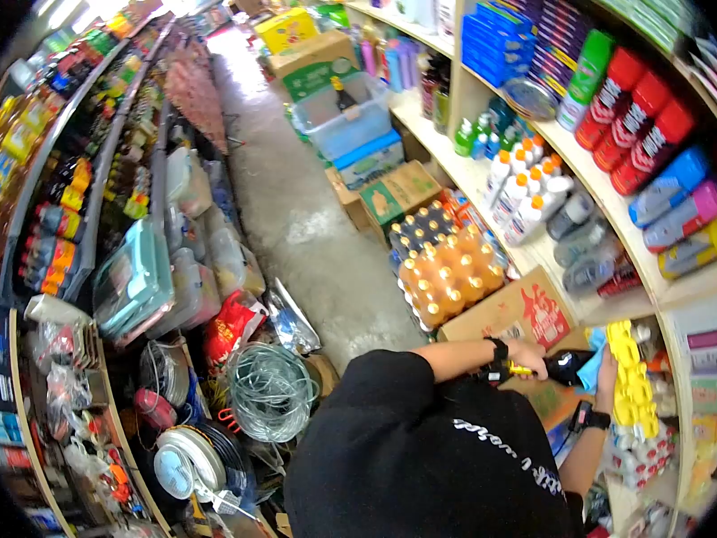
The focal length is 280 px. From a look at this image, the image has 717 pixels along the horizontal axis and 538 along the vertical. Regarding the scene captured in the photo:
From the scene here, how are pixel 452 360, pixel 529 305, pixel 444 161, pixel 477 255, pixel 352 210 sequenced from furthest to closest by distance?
pixel 352 210
pixel 444 161
pixel 477 255
pixel 529 305
pixel 452 360

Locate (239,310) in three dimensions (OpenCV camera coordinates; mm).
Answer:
(-535, 187, 1147)

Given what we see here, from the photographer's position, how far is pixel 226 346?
3.819 feet

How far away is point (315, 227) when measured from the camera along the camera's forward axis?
5.254 feet

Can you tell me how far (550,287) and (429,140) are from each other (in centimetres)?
63.1

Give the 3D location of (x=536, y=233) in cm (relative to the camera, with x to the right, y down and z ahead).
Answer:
(55.0, -11.1, 71.9)

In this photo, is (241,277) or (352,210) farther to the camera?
(352,210)

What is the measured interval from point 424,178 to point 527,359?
2.692 ft

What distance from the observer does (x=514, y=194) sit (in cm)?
59.9

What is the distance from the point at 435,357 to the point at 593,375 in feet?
1.21

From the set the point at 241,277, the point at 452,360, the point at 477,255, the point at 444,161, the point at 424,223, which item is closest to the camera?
the point at 452,360

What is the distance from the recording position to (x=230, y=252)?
128.3 centimetres

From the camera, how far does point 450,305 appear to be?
2.326 ft

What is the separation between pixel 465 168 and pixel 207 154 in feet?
7.75

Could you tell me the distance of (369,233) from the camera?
148.3 centimetres

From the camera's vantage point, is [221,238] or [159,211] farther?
[221,238]

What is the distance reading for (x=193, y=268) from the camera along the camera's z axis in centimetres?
92.2

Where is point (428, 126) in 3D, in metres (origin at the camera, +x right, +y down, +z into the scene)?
(0.257, -0.527, 0.898)

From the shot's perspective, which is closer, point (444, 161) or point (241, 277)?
point (444, 161)

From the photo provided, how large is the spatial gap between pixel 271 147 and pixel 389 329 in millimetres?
1487

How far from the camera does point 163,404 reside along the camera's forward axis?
0.72m

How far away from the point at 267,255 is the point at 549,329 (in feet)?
4.96

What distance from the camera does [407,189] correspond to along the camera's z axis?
3.423 ft
